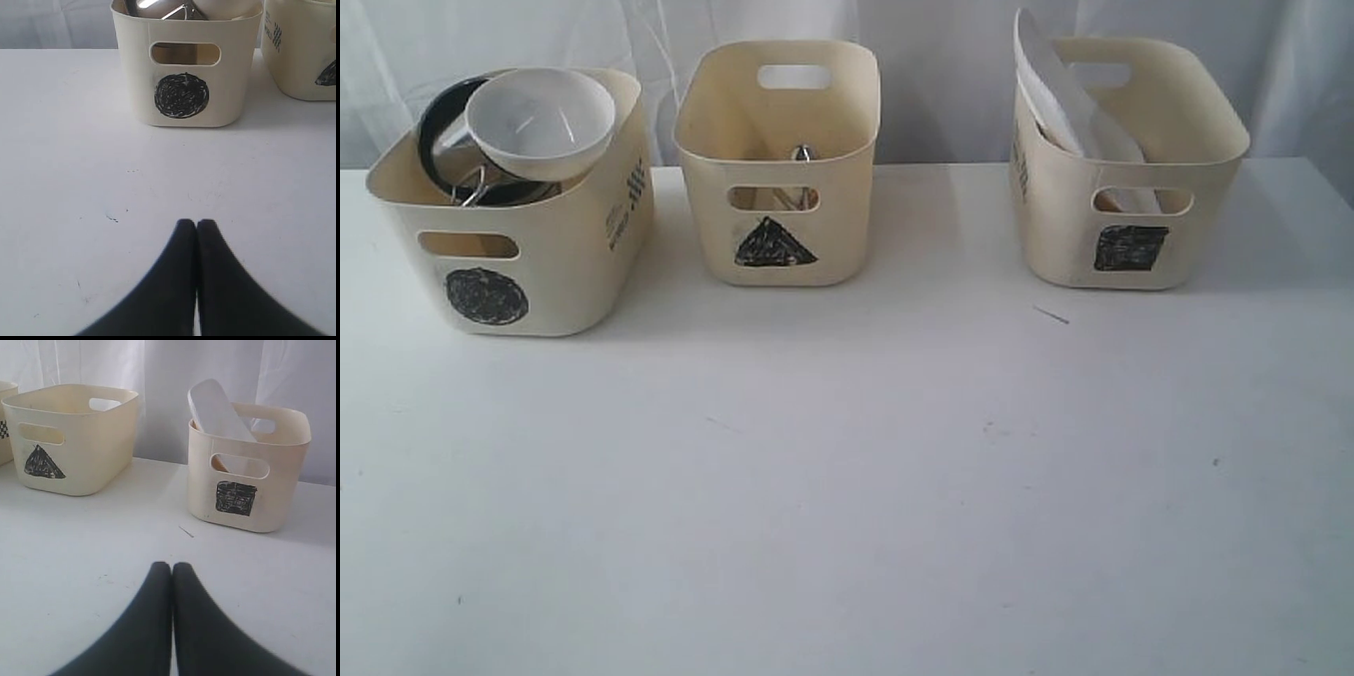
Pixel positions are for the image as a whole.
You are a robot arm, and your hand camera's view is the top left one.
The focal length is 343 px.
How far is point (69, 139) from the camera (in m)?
0.435
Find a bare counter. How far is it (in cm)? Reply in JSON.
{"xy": [52, 176], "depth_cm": 37.6}
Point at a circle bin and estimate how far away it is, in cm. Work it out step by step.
Pixel: (234, 105)
Edges: (121, 62), (250, 64)
Span in pixels = sqrt((250 - 121)^2 + (64 - 62)^2) = 129 px
True span: about 15.3 cm
Depth = focal length * true span / span in pixels = 343 * 15.3 / 129 = 40.7 cm
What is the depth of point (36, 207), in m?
0.337
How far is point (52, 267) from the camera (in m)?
0.283
